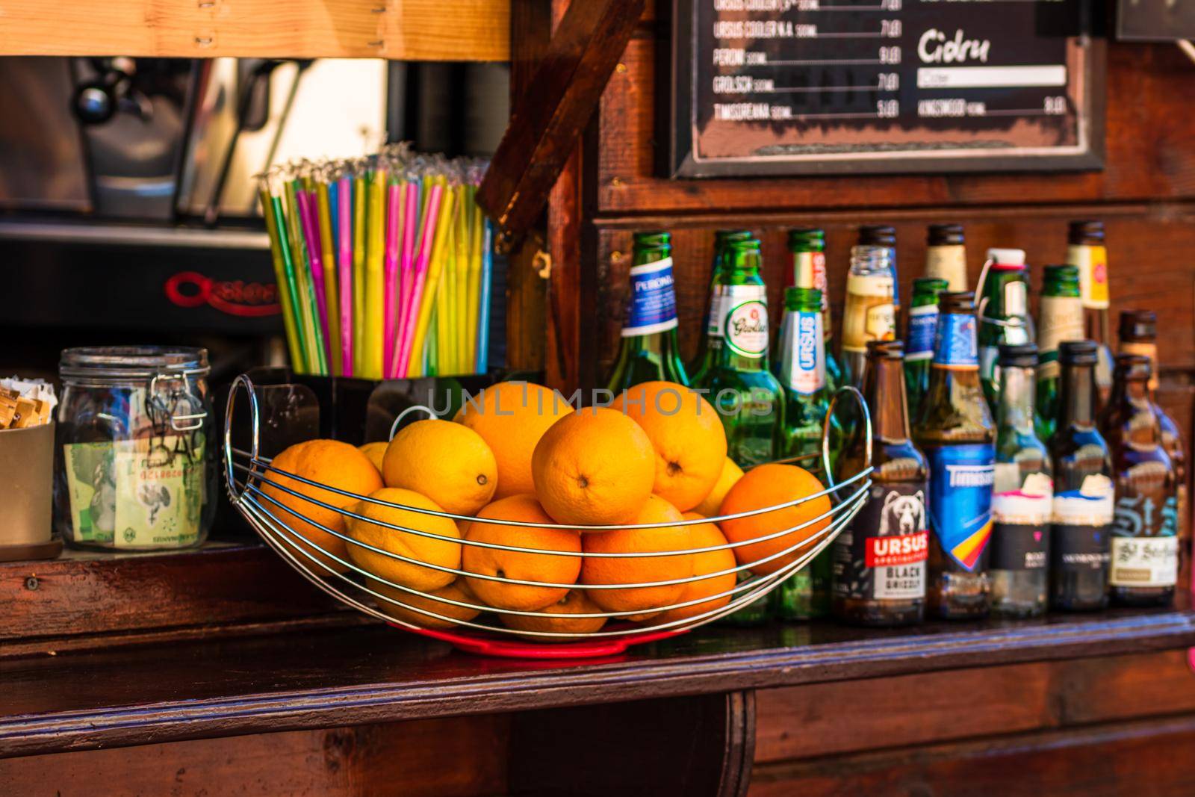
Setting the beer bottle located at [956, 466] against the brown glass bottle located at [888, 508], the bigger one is the beer bottle.
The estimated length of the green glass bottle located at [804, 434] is 0.24 metres.
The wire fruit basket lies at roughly 1.32 metres from the camera.
